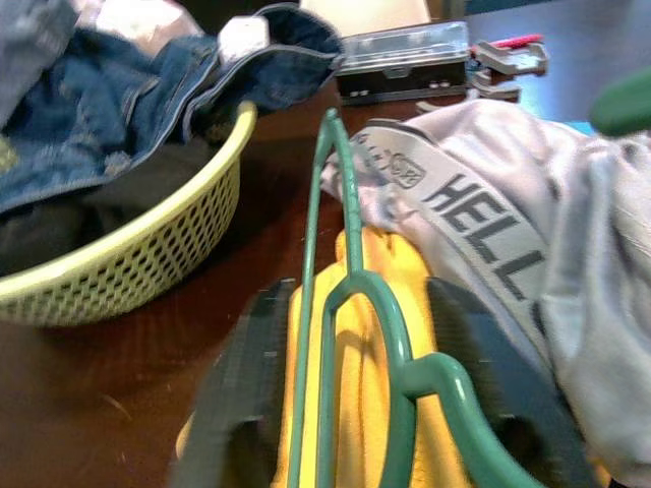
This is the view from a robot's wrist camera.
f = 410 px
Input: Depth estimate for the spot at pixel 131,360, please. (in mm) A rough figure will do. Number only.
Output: 286
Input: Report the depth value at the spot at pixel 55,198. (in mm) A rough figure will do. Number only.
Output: 281
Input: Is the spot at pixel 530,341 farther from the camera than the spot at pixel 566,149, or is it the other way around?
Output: spot at pixel 566,149
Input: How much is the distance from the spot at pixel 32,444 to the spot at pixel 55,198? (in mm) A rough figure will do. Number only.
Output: 154
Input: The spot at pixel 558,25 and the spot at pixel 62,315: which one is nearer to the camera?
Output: spot at pixel 62,315
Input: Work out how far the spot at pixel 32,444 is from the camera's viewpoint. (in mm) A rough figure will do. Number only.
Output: 254
